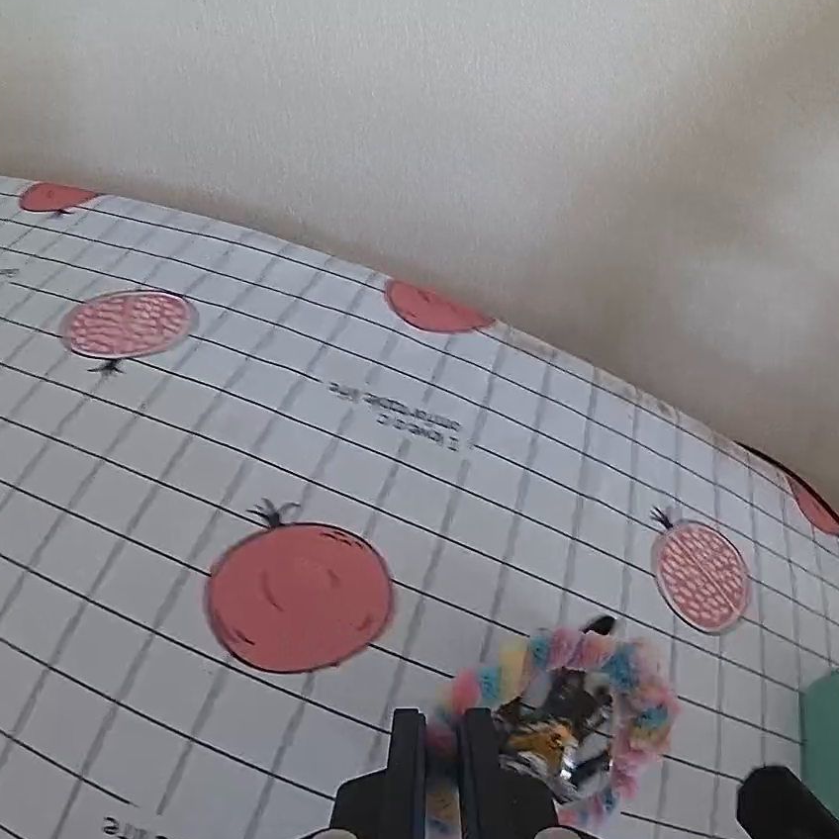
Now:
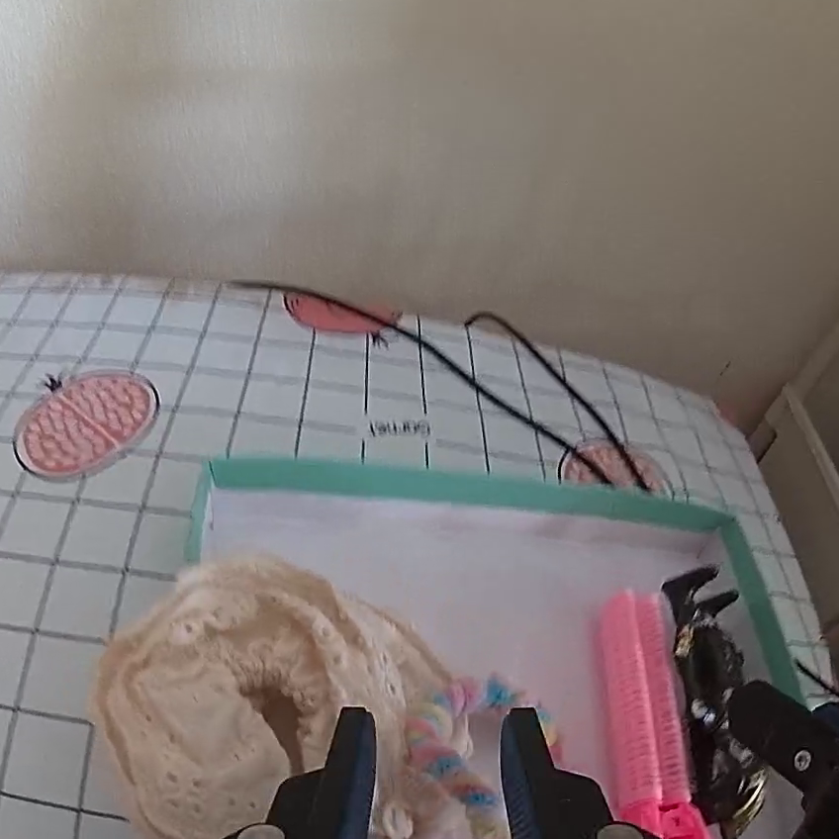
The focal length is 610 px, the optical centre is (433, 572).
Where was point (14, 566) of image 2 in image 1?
[693, 711]
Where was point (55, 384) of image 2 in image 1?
[667, 522]
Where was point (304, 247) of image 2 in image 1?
[772, 416]
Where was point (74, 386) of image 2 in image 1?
[684, 532]
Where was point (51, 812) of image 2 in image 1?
out of view
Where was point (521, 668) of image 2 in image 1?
out of view
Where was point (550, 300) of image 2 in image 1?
out of view
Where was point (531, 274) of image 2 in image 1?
out of view
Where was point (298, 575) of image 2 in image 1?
out of view
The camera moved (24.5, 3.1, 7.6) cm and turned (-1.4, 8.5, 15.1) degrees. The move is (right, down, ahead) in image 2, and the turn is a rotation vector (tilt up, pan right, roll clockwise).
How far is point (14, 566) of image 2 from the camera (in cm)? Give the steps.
Same point in image 1: (693, 711)
Lens distortion: too large to triangulate
Depth ≈ 18.8 cm
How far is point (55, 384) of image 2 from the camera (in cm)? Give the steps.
Same point in image 1: (667, 522)
Lens distortion: too large to triangulate
Depth ≈ 24.0 cm
